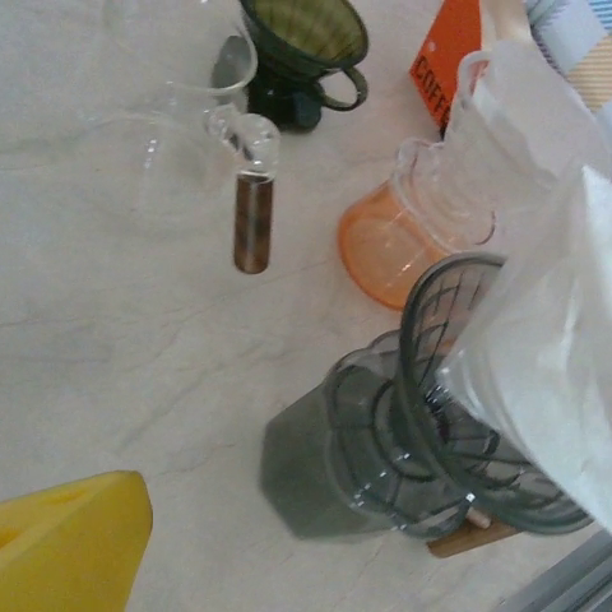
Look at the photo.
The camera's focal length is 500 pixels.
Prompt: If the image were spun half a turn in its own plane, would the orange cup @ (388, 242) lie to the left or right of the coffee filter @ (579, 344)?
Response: Right.

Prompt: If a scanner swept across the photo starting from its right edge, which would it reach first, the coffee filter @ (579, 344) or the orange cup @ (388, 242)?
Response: The coffee filter.

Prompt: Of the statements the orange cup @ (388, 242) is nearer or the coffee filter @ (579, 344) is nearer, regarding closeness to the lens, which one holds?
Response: The coffee filter is nearer.

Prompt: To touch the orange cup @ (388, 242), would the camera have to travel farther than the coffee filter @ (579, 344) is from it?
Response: Yes.

